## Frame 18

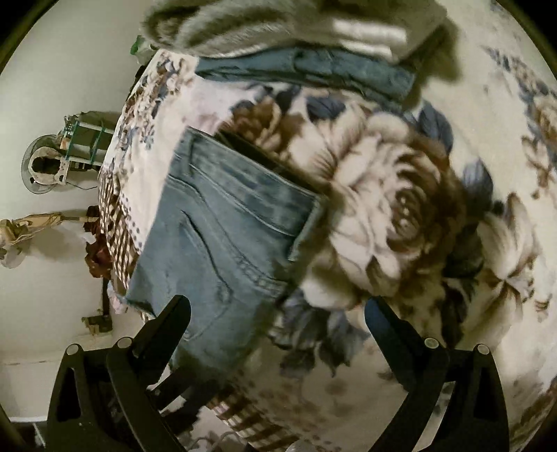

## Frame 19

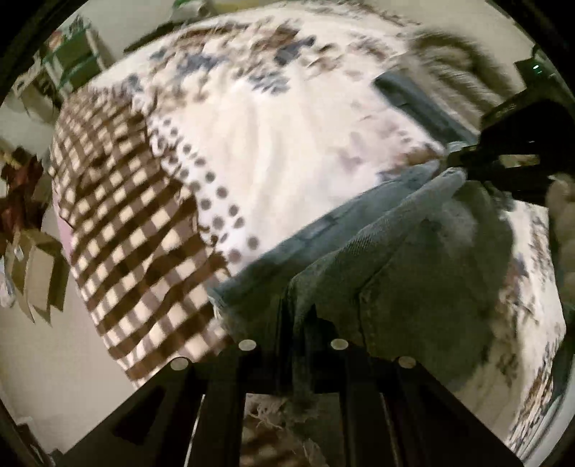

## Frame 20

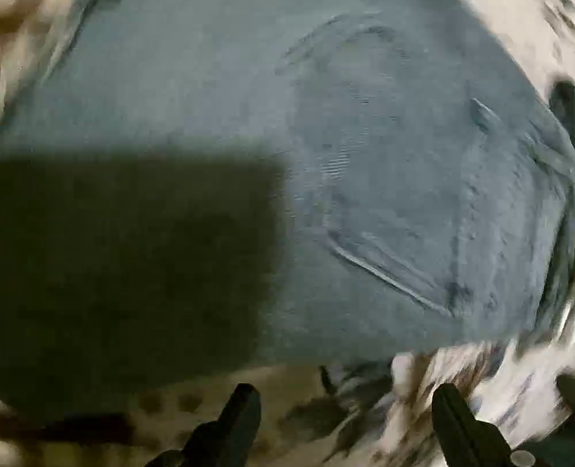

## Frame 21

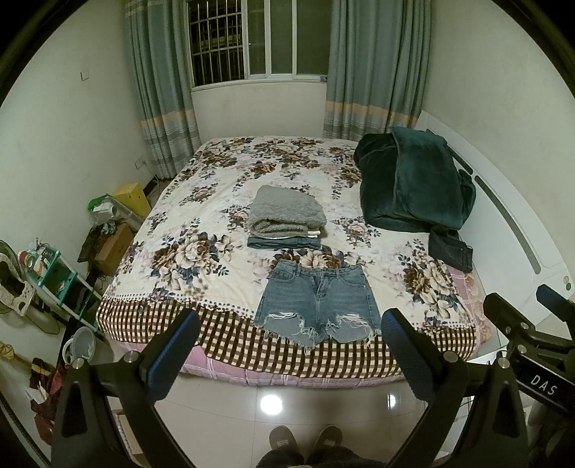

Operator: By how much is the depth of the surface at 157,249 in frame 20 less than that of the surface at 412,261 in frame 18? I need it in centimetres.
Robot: 3.1
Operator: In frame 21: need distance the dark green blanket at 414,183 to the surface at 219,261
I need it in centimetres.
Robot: 101.0
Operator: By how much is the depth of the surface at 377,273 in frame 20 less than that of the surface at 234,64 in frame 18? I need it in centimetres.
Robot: 3.0
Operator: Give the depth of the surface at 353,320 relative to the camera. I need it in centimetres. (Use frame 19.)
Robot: 13.8
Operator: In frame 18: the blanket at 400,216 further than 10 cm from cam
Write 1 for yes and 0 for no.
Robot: 1
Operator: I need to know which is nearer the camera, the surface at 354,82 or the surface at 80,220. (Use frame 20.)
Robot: surface at 80,220
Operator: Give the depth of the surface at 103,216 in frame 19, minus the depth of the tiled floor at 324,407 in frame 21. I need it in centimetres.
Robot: -70.8
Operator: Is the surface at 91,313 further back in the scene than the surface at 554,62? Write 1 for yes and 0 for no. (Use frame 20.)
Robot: 0
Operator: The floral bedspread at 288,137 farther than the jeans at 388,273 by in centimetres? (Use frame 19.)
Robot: 8.0
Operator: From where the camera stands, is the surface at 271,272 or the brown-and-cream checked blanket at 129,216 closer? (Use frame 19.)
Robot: surface at 271,272
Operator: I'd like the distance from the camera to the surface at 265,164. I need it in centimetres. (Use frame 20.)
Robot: 15.2
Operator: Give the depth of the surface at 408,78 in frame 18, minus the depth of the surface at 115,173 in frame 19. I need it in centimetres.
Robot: -8.3
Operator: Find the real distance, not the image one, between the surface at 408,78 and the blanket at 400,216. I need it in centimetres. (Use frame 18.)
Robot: 12.9
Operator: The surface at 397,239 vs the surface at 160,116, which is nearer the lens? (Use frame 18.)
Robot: surface at 397,239
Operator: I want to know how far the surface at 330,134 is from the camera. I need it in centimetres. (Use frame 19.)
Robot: 24.4
